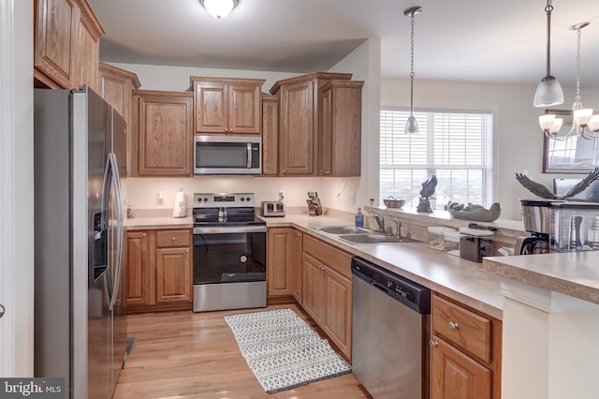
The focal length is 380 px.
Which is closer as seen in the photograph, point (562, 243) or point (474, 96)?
point (562, 243)

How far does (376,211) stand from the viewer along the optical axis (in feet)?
10.7

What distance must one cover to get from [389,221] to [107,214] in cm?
204

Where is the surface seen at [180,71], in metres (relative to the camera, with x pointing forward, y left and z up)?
(4.35, 1.36, 1.45)

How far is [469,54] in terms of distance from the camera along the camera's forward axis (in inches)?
159

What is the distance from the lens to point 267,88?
4566mm

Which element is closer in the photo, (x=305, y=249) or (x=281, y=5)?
(x=281, y=5)

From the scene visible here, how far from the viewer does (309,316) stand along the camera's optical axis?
3609mm

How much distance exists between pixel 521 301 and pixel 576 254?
295mm

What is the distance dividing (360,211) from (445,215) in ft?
3.36

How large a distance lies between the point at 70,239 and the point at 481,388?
1.69 metres

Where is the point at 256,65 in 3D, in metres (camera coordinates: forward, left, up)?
(4.34, 0.48, 1.52)

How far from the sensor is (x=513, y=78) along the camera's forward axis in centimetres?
501

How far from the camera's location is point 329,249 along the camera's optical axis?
9.39ft

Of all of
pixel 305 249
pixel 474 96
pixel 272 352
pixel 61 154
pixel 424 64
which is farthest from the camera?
pixel 474 96

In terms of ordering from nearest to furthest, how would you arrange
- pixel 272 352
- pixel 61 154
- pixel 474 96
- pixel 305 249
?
pixel 61 154, pixel 272 352, pixel 305 249, pixel 474 96

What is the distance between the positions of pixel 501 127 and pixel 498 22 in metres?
2.50

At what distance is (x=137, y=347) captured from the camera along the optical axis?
2.94 meters

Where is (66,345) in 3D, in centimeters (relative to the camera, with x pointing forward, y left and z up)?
(163, 99, -62)

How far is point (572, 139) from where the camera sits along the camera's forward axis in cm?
571

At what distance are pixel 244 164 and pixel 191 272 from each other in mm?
1231

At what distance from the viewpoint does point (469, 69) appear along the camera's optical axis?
462cm

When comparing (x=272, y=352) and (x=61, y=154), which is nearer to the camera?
(x=61, y=154)
